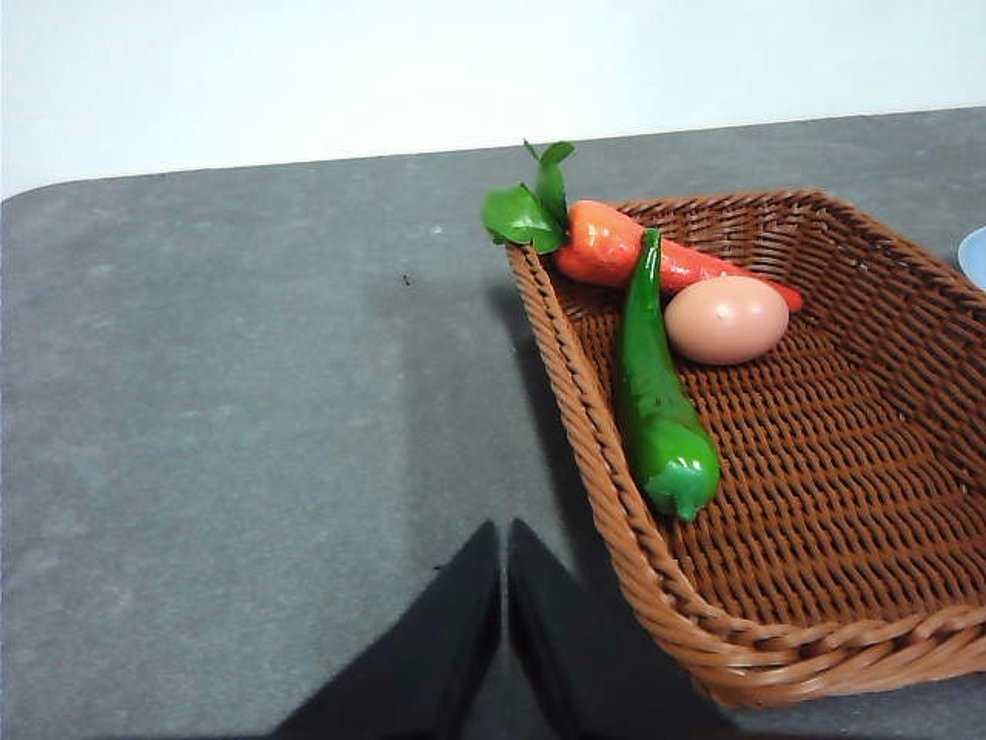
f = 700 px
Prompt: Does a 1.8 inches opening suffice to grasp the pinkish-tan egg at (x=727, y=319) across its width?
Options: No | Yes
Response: No

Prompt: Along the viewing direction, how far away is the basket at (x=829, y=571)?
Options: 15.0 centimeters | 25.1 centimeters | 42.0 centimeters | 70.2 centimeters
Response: 25.1 centimeters

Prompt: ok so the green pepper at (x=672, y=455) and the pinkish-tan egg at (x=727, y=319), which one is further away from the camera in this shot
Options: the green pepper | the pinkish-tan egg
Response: the pinkish-tan egg

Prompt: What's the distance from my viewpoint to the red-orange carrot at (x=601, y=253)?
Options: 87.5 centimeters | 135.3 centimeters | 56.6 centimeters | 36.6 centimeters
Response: 36.6 centimeters

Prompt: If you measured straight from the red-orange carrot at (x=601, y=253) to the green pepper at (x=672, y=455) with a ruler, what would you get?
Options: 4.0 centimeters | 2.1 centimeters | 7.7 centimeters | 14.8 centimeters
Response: 14.8 centimeters

